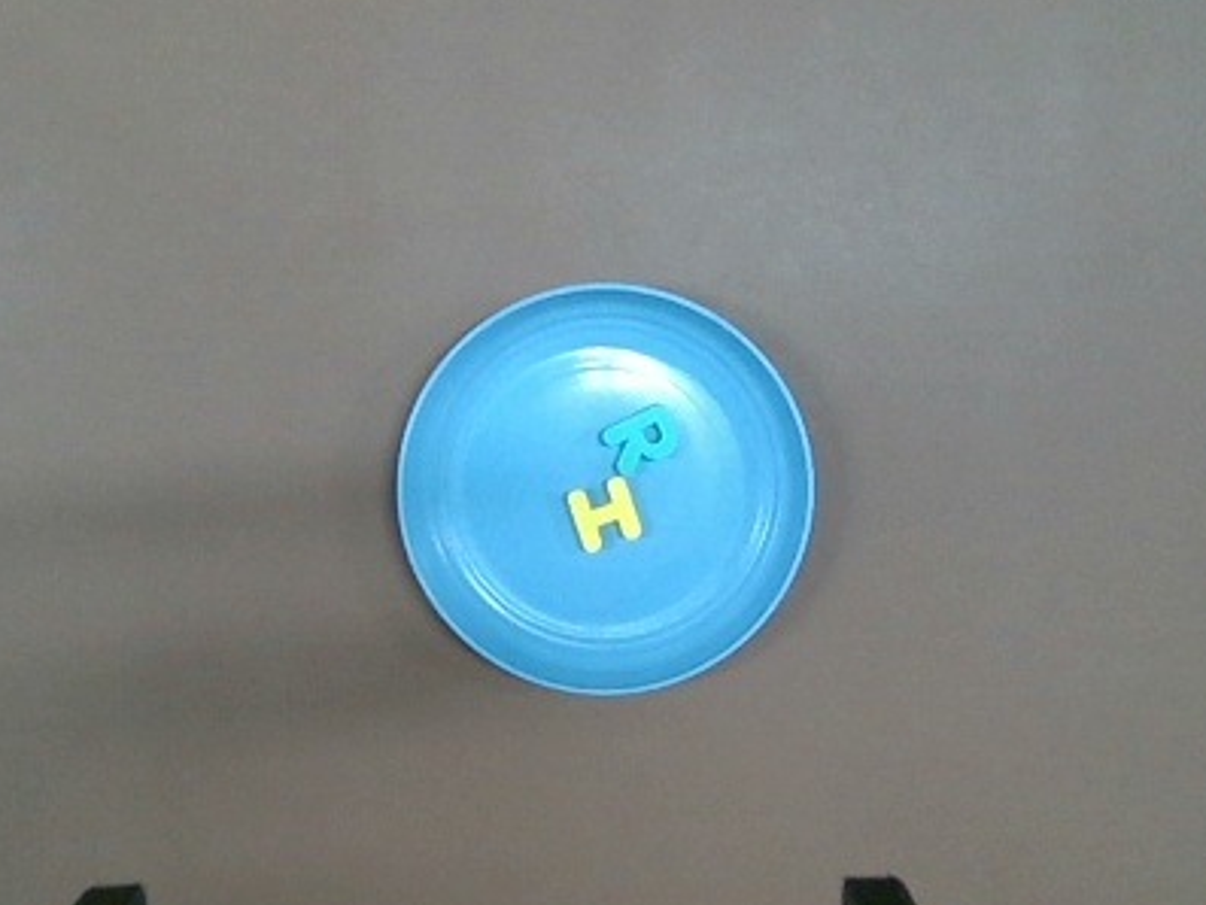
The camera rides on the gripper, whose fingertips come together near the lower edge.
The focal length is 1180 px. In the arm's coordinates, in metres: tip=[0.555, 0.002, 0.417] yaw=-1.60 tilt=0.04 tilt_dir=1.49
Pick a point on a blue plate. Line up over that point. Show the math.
Blue plate: pixel (609, 463)
Spot straight below the gripper: (581, 496)
Error right in the picture ~ 0.014 m
Error up in the picture ~ 0.016 m
Picture right, in the arm's axes = (cos(yaw), sin(yaw)) = (cos(-1.60), sin(-1.60)) = (-0.029, -1.000)
Picture up, in the arm's axes = (-sin(yaw), cos(yaw)) = (1.000, -0.029)
Move = error right * picture right + error up * picture up = 0.014 * (-0.029, -1.000) + 0.016 * (1.000, -0.029) = (0.016, -0.014) m
Goal = tip + move = (0.555, 0.002) + (0.016, -0.014) = (0.571, -0.012) m
Length of the move = sqrt(0.016**2 + (-0.014)**2) = 0.021 m
Lined up before the move (within 0.02 m)? 0.021 >= 0.02, so no
